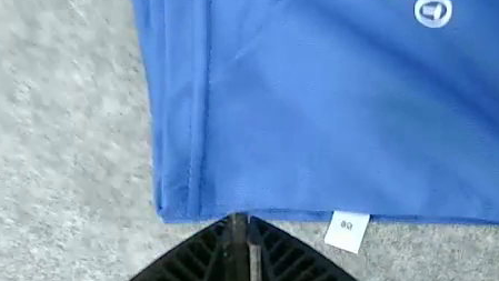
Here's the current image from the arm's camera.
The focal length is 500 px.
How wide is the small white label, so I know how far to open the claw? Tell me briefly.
Just about 0.6 inches.
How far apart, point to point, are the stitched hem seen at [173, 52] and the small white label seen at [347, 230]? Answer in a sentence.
It's about 4.0 inches.
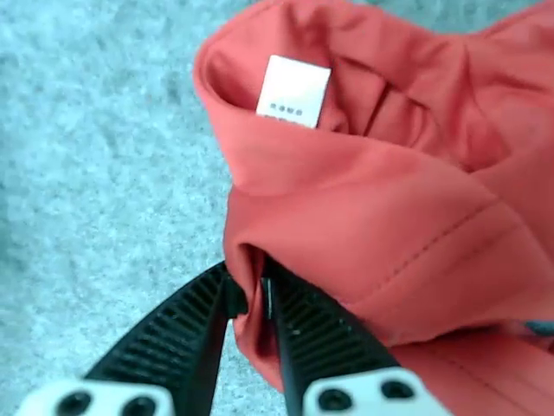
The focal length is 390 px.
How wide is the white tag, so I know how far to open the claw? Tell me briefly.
Just about 0.7 inches.
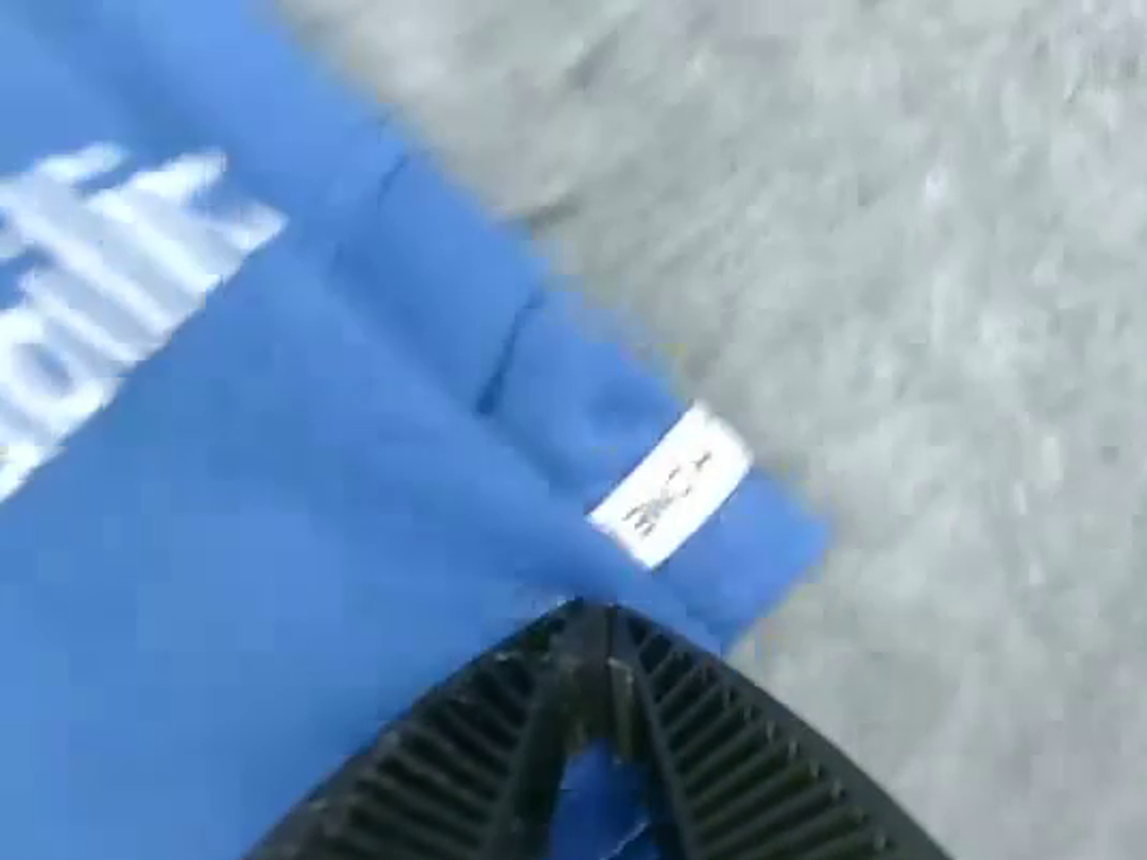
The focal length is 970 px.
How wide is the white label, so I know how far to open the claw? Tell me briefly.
Just about 0.4 inches.
